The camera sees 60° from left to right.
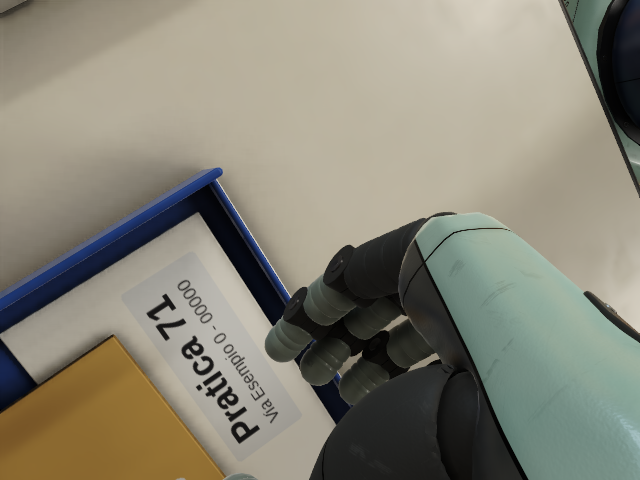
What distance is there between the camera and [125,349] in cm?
27.5

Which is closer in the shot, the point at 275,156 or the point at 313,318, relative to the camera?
the point at 313,318

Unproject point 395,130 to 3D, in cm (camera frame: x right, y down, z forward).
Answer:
(4.3, -6.3, 31.6)

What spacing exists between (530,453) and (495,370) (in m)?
0.016

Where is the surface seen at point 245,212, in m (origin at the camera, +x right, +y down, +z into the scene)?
(-0.040, -0.015, 0.296)

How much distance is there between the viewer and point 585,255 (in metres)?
0.365

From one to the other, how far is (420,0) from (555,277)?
248 mm

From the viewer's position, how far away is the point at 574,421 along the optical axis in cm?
7.5

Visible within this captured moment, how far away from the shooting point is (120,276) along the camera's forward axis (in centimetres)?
27.3

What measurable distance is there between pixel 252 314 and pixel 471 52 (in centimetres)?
19.8

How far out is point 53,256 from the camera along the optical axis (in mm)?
270

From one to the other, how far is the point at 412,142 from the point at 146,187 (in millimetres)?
150

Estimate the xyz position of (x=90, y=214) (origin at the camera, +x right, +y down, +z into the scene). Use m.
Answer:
(-0.114, -0.013, 0.273)

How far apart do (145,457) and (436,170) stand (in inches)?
8.79

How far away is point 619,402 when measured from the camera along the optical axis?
7.3 centimetres

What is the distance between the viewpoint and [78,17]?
0.262 m

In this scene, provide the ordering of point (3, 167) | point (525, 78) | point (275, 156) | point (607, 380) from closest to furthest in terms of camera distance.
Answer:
1. point (607, 380)
2. point (3, 167)
3. point (275, 156)
4. point (525, 78)

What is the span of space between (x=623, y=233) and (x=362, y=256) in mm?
282

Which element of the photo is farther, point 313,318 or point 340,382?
point 340,382

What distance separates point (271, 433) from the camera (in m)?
0.305

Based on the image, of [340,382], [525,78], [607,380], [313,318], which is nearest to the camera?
[607,380]

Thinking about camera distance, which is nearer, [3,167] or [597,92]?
[3,167]

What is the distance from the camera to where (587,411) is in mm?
75
